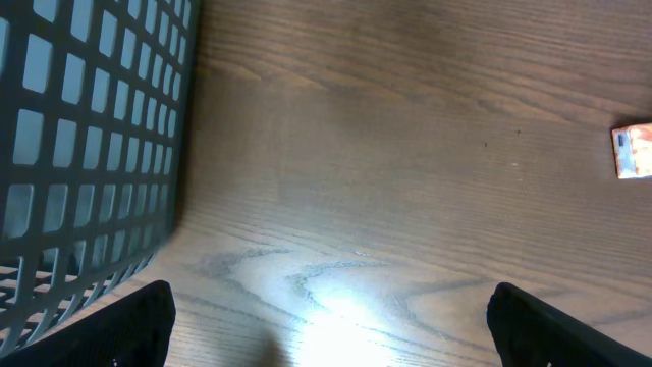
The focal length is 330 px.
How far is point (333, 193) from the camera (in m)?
0.367
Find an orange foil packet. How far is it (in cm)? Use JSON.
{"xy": [633, 138], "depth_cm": 33.2}
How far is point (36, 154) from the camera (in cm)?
16.3
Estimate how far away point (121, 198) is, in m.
0.246
